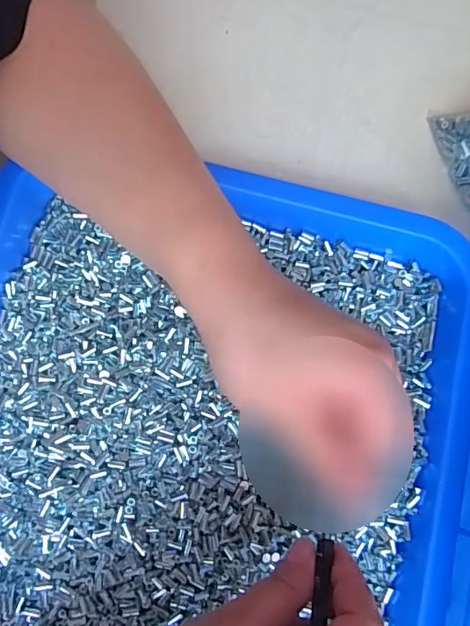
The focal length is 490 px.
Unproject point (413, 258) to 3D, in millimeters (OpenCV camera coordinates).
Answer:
(109, -33, 323)

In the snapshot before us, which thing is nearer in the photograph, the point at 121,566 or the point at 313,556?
the point at 313,556

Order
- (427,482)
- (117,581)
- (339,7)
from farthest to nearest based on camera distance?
1. (339,7)
2. (427,482)
3. (117,581)

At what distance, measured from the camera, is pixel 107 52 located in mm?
253

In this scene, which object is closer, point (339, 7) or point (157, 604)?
point (157, 604)

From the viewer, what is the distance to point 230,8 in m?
0.377

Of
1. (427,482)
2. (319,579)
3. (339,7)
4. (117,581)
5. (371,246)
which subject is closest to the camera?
(319,579)

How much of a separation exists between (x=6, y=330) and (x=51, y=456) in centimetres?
8.4

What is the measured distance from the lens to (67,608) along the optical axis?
247mm

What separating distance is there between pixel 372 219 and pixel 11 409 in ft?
0.796

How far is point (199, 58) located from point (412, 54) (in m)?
0.153

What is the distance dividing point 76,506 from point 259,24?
352 mm

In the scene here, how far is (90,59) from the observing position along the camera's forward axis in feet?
0.818

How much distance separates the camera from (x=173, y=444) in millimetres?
268

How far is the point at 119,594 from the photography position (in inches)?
9.96

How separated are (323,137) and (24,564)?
0.328m

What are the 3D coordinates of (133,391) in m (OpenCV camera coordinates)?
(-0.059, 0.045, 0.274)

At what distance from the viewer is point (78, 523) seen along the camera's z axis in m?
0.253

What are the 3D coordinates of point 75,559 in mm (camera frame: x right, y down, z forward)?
(-88, 134, 253)

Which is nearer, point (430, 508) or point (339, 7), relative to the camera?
point (430, 508)

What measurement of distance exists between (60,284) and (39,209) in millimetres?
52

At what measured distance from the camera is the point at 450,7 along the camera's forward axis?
39.6 cm

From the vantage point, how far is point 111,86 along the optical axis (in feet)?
0.820
